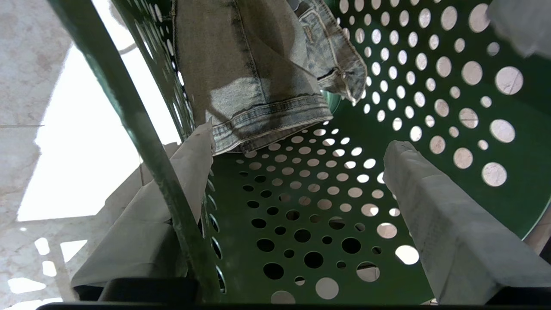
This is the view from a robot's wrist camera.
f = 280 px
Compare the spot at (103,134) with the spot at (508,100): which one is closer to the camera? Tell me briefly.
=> The closer one is the spot at (508,100).
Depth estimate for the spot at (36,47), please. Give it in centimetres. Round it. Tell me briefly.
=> I'd estimate 29 centimetres.
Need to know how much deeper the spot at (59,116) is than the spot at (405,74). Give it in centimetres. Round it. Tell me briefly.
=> It's 10 centimetres deeper.
